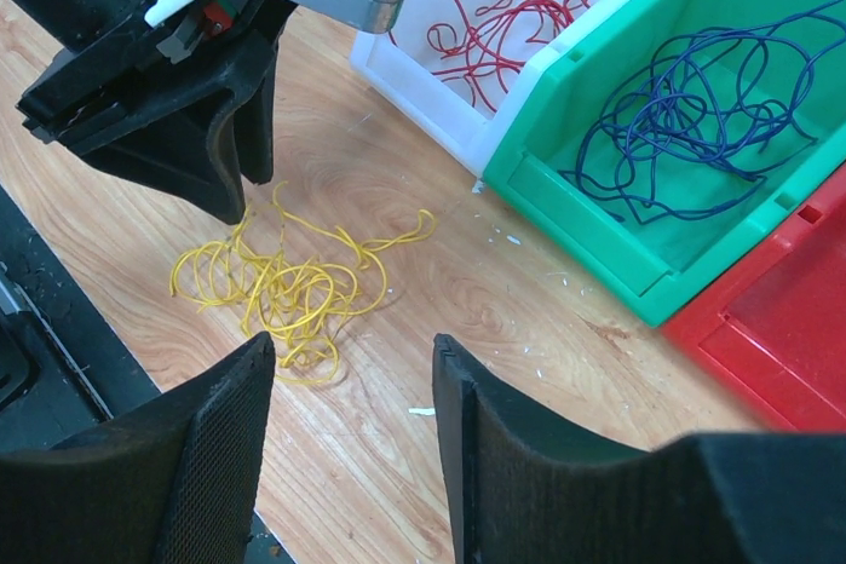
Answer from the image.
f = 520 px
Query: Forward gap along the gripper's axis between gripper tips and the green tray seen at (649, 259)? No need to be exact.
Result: 0.09 metres.
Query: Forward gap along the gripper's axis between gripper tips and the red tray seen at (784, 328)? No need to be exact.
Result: 0.07 metres.
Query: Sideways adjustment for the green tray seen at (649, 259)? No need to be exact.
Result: 0.14 metres right.
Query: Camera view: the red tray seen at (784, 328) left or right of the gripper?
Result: Right.
